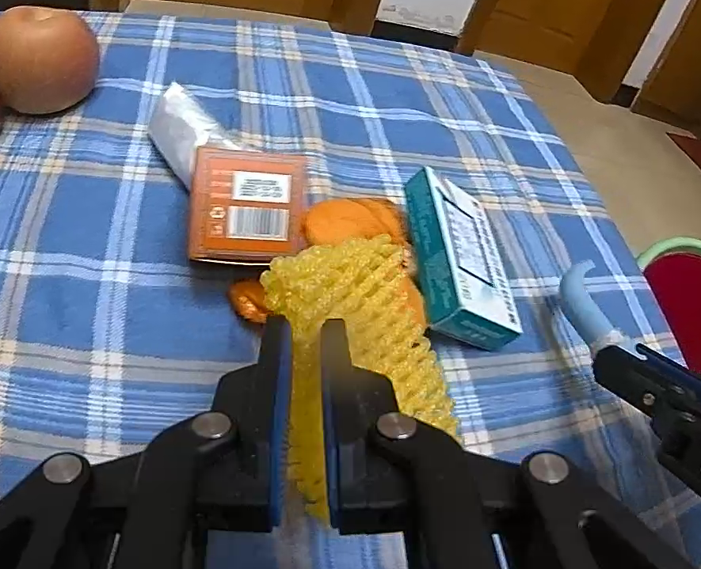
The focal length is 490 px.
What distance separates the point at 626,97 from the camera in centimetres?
203.7

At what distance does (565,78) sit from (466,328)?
2324mm

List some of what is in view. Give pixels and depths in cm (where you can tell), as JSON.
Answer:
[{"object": "plaid tablecloth", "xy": [1, 285], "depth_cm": 17.4}, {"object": "yellow foam fruit net", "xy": [373, 309]}, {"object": "apple", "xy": [44, 71], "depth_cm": 20.9}, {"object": "small orange carton", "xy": [246, 206], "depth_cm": 17.7}, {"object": "white wrapper", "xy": [183, 127], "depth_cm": 22.6}]

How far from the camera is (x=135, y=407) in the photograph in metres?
0.167

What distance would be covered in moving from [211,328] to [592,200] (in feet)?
0.966

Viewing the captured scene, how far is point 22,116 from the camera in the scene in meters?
0.233

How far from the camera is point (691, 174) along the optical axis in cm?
188.5

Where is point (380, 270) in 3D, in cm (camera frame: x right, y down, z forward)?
(0.9, -0.4, 15.0)

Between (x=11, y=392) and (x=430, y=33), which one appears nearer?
(x=11, y=392)

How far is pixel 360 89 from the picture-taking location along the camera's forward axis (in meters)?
0.341

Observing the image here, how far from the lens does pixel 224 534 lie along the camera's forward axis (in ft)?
0.493

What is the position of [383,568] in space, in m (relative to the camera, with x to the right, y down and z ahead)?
(0.014, 0.106, 0.158)

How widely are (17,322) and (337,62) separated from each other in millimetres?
301

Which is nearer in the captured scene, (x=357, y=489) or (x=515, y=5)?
(x=357, y=489)

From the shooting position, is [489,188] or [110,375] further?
[489,188]

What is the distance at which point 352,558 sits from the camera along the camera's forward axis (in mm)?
158

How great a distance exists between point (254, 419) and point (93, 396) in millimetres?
117

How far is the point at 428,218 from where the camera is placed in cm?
22.8
